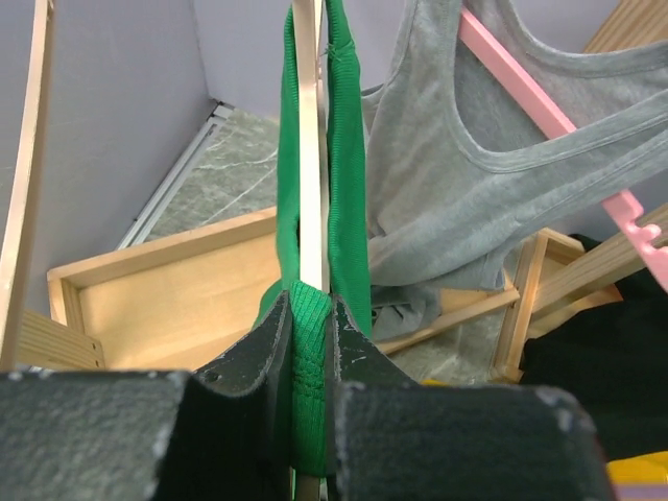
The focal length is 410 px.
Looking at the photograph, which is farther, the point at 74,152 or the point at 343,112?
the point at 74,152

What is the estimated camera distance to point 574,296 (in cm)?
47.7

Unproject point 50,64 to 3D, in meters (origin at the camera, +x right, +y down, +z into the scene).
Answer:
(-0.166, -0.111, 0.238)

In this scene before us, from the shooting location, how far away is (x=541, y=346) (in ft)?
1.500

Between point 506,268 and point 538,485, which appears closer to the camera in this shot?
point 538,485

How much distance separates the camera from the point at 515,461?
0.030m

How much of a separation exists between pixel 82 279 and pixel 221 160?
0.268m

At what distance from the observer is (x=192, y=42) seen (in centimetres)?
61.0

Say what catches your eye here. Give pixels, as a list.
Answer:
- light wood hanger [310,157]

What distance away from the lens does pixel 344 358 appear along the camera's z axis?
3.40 inches

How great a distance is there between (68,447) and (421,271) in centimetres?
36.3

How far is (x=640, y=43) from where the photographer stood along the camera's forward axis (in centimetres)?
28.3

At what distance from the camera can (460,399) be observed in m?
0.033

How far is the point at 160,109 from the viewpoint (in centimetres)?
59.6

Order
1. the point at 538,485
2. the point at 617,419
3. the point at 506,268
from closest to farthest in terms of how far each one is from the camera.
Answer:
the point at 538,485
the point at 617,419
the point at 506,268

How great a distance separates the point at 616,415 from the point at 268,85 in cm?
60.5

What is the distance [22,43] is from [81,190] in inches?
7.23

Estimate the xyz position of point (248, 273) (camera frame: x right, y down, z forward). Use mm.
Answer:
(-118, 29, 575)
